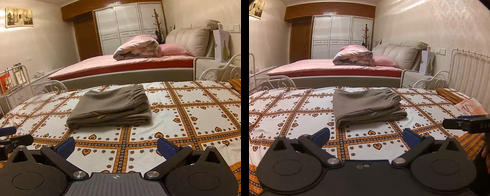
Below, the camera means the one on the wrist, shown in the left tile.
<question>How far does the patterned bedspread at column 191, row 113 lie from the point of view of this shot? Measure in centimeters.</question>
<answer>40</answer>
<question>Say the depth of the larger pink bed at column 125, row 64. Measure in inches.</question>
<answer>52</answer>
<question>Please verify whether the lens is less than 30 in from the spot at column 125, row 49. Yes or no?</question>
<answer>no</answer>
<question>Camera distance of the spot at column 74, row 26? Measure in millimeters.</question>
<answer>4004</answer>
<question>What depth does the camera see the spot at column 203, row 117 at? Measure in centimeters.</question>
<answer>36</answer>
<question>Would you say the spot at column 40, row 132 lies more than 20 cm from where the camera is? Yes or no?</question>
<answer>yes</answer>
